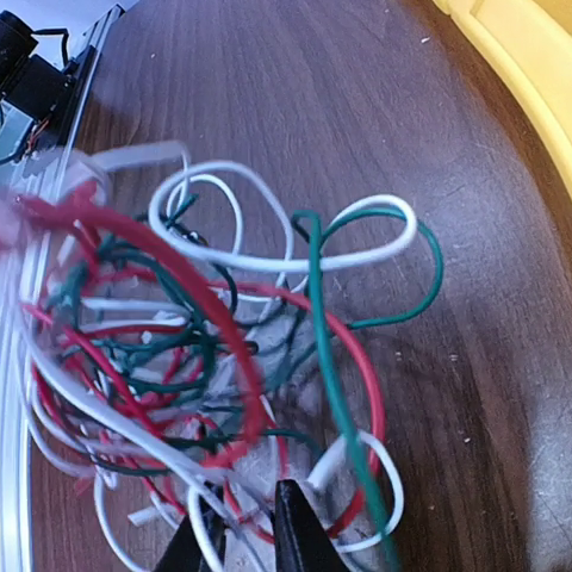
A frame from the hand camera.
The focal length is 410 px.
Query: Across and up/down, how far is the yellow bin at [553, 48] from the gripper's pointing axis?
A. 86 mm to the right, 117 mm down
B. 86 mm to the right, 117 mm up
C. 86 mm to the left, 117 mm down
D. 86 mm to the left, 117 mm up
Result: B. 86 mm to the right, 117 mm up
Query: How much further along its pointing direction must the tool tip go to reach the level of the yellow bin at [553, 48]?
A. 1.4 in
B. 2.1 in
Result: A. 1.4 in
